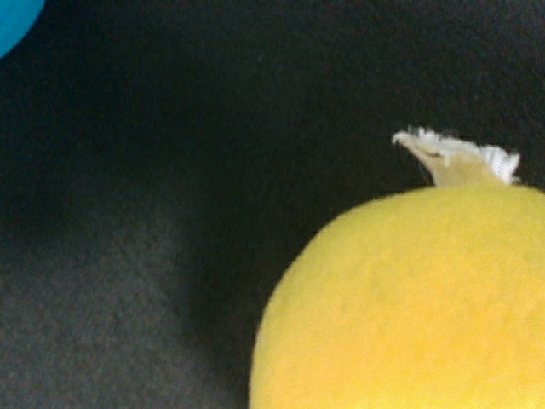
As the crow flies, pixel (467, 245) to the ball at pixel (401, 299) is 1.2 centimeters.
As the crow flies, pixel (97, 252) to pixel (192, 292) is 2.4 centimeters.
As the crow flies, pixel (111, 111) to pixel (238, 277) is 4.9 centimeters.
